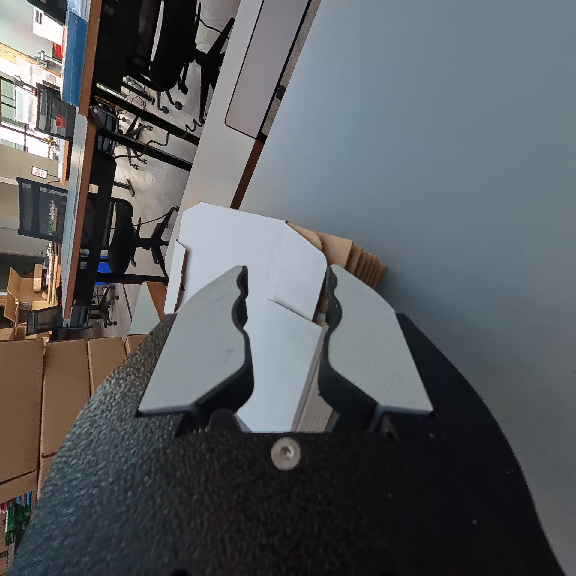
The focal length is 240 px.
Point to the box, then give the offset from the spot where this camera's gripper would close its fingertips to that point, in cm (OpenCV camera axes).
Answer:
[249,252], offset (-3.0, -1.7, 4.8)

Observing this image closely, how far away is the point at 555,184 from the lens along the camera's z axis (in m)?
0.112

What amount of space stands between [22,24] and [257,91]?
7.428 metres

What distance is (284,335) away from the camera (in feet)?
0.532

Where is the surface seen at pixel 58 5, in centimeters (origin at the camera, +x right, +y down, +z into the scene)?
(-124.6, -153.7, 131.3)

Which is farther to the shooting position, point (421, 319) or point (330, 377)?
point (421, 319)

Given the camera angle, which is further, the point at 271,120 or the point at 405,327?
the point at 271,120

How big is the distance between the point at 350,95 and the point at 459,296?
17.4 cm

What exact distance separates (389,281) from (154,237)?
2.401 meters

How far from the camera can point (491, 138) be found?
129 mm

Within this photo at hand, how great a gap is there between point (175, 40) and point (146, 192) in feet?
6.928

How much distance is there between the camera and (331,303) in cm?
10.0

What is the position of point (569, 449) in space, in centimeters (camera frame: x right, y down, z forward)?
(12.2, 7.0, 10.5)

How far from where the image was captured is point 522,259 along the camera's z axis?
119mm

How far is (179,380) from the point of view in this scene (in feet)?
0.221

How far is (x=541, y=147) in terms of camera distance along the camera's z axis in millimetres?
116

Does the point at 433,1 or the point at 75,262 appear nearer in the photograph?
the point at 433,1

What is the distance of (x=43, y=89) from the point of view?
231.7cm
